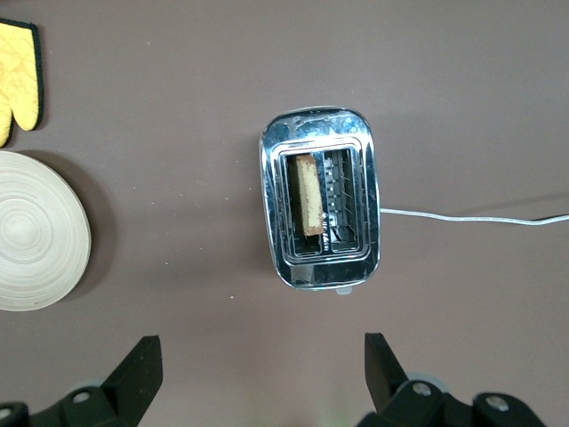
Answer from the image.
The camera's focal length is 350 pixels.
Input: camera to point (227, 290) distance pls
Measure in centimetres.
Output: That's 67.0 centimetres.
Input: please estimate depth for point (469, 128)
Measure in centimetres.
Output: Approximately 61.0 centimetres.
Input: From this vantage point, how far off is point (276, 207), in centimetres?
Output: Around 46.2 centimetres.
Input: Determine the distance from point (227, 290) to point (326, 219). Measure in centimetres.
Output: Roughly 29.5 centimetres.
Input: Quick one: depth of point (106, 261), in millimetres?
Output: Estimated at 669 millimetres.
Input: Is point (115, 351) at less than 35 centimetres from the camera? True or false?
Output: false
